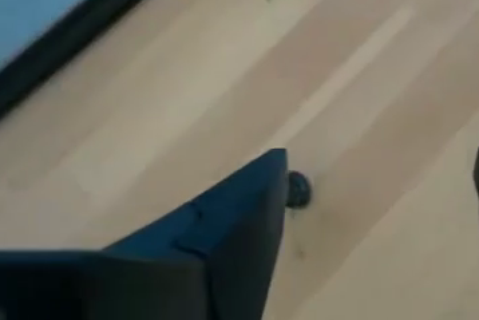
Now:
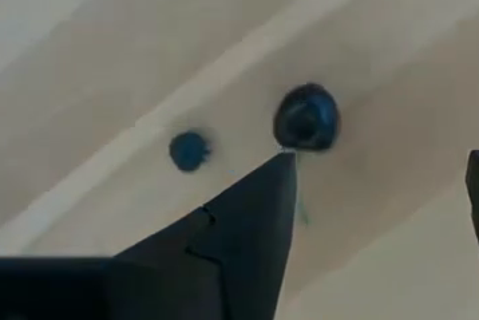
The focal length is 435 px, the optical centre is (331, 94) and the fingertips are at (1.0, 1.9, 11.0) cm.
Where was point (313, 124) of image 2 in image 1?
[296, 192]
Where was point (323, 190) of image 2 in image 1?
[305, 238]
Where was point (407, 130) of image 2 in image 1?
[351, 191]
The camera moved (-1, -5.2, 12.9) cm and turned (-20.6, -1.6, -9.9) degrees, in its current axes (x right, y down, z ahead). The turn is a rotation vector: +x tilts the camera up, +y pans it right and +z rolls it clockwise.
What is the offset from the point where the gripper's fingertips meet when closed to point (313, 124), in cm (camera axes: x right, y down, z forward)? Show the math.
Match in image 1: (296, 192)
Lens distortion: small
Corrected for the turn = (296, 192) rotated by (20.6, 1.6, 9.9) degrees = (306, 28)
Shift in y = 28 - 124 = -96 px
Pixels from centre = 28 - 94 = -66 px
Depth = (focal length * move down - pixels from centre * move ahead) / shift = (435 * (-5.2) - (-66) * 12.9) / (-96) = (-2262 - (-851.4)) / (-96) = -1410.6 / (-96) = 14.7 cm
Right of the camera = (x - centre x) * depth / focal length = (313 - 331) * 14.7 / 435 = -0.6 cm
Down from the camera = (y - centre y) * depth / focal length = (124 - 94) * 14.7 / 435 = 1.0 cm
Offset = (right, down, depth) - fingertips = (-0.6, 1.0, 14.7) - (1.0, 1.9, 11.0) = (-1.6, -0.9, 3.7) cm
If I closed now, would that point be between the fingertips? no
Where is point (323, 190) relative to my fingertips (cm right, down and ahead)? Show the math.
Match in image 1: (305, 238)
Lens distortion: small
Corrected for the turn = (305, 238) rotated by (20.6, 1.6, 9.9) degrees = (308, 72)
Shift in y = 72 - 190 = -118 px
Pixels from centre = 72 - 94 = -22 px
Depth = (focal length * move down - pixels from centre * move ahead) / shift = (435 * (-5.2) - (-22) * 12.9) / (-118) = (-2262 - (-283.8)) / (-118) = -1978.2 / (-118) = 16.8 cm
Right of the camera = (x - centre x) * depth / focal length = (323 - 331) * 16.8 / 435 = -0.3 cm
Down from the camera = (y - centre y) * depth / focal length = (190 - 94) * 16.8 / 435 = 3.7 cm
Offset = (right, down, depth) - fingertips = (-0.3, 3.7, 16.8) - (1.0, 1.9, 11.0) = (-1.3, 1.8, 5.8) cm
If I closed now, would that point be between the fingertips? no
